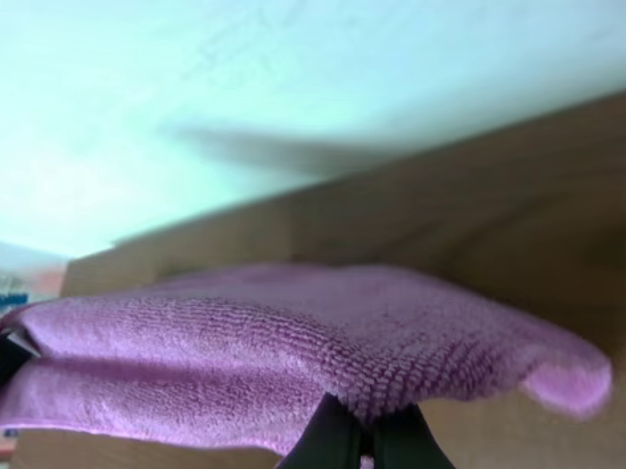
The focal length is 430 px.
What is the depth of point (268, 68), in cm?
32.8
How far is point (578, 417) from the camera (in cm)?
24.0
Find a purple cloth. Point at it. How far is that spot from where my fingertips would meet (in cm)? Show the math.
Where the fingertips would meet: pixel (365, 394), depth: about 9.5 cm
Purple cloth: pixel (198, 359), depth: about 14.4 cm
Forward = object depth - fingertip depth = 14.4 - 9.5 = 4.9 cm
Right of the fingertips: about -5.6 cm
Down from the fingertips: about 0.7 cm
Straight-line distance = sqrt(forward^2 + right^2 + down^2) = sqrt(4.9^2 + (-5.6)^2 + 0.7^2) = 7.5 cm
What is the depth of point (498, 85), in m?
0.309
